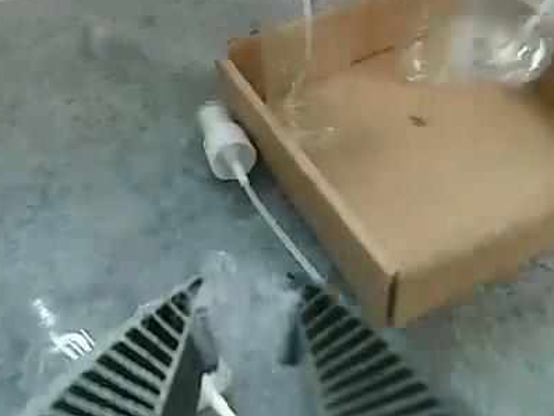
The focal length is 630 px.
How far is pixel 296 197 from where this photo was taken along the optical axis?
28.2cm

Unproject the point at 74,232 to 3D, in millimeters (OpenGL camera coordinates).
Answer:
(-96, -12, -295)

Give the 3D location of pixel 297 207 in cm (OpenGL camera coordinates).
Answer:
(0.9, 0.0, -28.7)

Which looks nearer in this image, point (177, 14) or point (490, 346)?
point (490, 346)

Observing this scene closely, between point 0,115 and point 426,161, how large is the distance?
0.234 metres

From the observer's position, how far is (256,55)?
0.316 m

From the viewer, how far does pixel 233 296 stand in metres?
0.117

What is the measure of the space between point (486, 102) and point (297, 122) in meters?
0.097

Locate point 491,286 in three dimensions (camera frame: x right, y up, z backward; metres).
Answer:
(0.088, -0.032, -0.266)

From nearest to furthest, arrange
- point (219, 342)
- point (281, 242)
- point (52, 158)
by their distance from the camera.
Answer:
point (219, 342)
point (281, 242)
point (52, 158)

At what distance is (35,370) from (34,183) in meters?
0.104

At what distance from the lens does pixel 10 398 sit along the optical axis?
0.247 metres

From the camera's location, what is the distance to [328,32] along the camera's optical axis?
1.095 ft

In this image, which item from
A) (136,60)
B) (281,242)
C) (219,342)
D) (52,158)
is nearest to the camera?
(219,342)

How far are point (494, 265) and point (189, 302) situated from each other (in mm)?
168

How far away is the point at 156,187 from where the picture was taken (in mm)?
309

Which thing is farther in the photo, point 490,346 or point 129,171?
point 129,171

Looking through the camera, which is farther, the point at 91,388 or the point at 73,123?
the point at 73,123

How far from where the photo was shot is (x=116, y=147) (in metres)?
0.329

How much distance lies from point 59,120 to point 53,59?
5.7 centimetres

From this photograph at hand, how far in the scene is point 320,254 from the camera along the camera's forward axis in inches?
11.00

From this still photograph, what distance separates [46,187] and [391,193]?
17.0 centimetres

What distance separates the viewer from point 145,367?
10.3 centimetres
